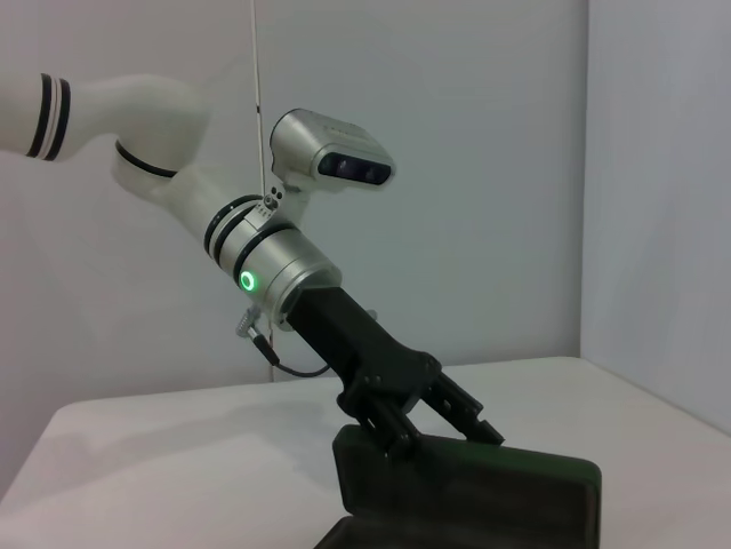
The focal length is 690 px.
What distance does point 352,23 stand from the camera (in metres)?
0.701

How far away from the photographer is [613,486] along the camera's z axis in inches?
20.66

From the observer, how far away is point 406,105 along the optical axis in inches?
28.85

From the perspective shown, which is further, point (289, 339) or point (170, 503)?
point (289, 339)

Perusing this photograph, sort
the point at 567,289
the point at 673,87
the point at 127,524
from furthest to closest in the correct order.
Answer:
the point at 567,289
the point at 673,87
the point at 127,524

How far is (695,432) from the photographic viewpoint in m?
0.632

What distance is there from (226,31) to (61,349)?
360 millimetres

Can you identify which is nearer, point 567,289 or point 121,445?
point 121,445

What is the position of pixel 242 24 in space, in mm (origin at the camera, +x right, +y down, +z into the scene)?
(-127, -244, 677)

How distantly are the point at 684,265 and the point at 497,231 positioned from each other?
208 millimetres

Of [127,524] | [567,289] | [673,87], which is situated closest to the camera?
[127,524]

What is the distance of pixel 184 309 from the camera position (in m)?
0.730

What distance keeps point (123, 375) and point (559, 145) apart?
1.761 feet

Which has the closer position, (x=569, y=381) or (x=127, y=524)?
(x=127, y=524)

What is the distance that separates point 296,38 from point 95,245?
0.288 m

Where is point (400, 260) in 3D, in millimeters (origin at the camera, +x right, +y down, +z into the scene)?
(30, -18, 770)

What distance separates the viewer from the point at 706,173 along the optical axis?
0.612 meters

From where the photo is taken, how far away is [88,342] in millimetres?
715

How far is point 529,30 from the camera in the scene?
0.749 meters

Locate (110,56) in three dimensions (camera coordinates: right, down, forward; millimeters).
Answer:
(-248, -207, 658)

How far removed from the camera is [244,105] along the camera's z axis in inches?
27.37

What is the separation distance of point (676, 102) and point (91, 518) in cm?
59.5

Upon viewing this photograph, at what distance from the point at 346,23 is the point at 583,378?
46.1 cm
